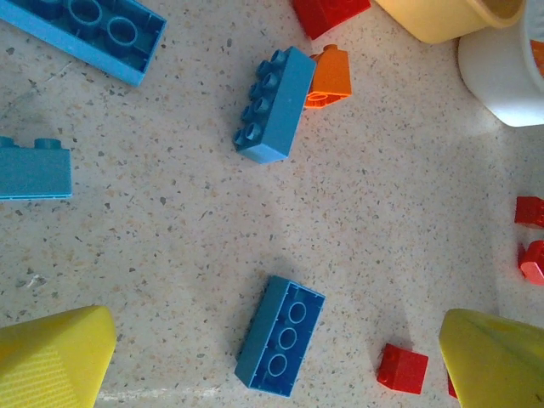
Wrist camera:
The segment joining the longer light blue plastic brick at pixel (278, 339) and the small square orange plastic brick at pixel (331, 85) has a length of 6 in.
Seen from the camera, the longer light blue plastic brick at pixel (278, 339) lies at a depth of 8 in.
